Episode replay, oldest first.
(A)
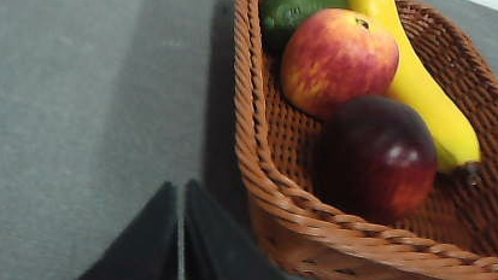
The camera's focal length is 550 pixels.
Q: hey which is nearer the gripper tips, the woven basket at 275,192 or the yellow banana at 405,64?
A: The woven basket
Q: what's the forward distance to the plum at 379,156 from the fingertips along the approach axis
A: 13.5 cm
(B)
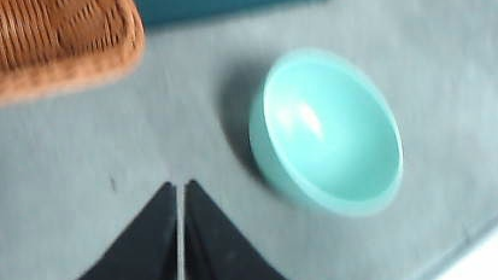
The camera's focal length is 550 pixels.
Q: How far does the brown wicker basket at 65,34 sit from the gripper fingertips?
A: 27.3 cm
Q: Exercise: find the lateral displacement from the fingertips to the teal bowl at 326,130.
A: Right: 12.2 cm
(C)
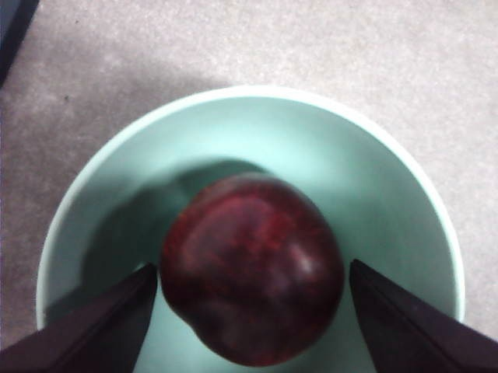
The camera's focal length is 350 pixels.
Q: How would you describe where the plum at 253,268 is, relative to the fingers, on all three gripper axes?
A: Left: 0.1 cm, up: 1.6 cm, back: 2.2 cm
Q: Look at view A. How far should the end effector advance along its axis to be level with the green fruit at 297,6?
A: 27.6 cm
